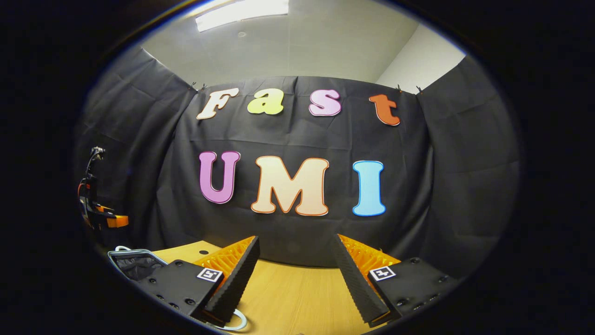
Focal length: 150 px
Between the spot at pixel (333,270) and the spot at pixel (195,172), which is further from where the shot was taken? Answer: The spot at pixel (195,172)
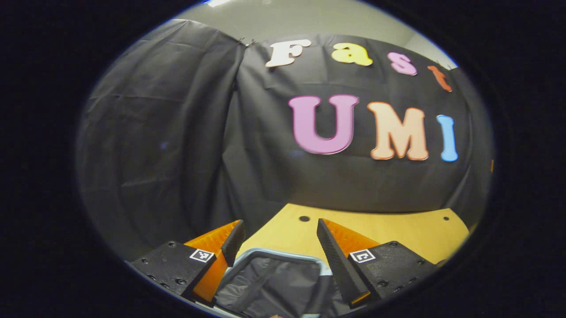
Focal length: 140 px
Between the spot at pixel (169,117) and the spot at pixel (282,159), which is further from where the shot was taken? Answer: The spot at pixel (282,159)
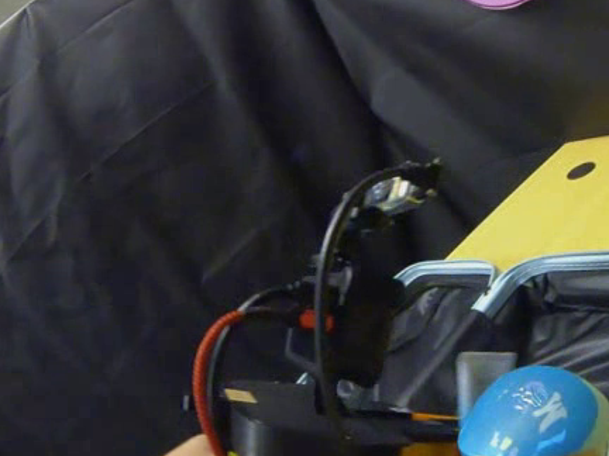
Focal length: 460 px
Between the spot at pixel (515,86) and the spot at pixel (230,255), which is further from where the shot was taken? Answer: The spot at pixel (230,255)
